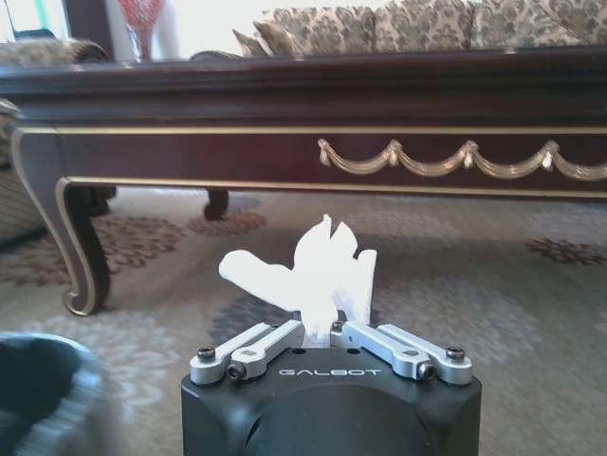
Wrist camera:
For this image, determine the depth of the surface at column 99, row 131. Give it in cm. Return JSON.
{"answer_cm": 66.1}
how far away is the surface at column 545, row 430 from the camera in this shot
Give it in cm. Return JSON.
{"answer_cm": 52.6}
Tell me how far into the scene the surface at column 350, row 18 sits, measured from the camera. Give it in cm. Return JSON.
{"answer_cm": 209.1}
Give me the range from the camera to the surface at column 289, row 49. Give it in cm. Return JSON.
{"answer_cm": 176.9}
Tell me which of the surface at column 57, row 193 and the surface at column 606, row 192 is more distant from the lens. Return JSON.
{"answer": "surface at column 57, row 193"}
Give an estimate of the distance between the surface at column 289, row 49 and the surface at column 350, row 18. Give it in cm. Return JSON.
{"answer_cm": 57.5}
Let me know the depth of the surface at column 115, row 343. Give it in cm. Return JSON.
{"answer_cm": 73.6}
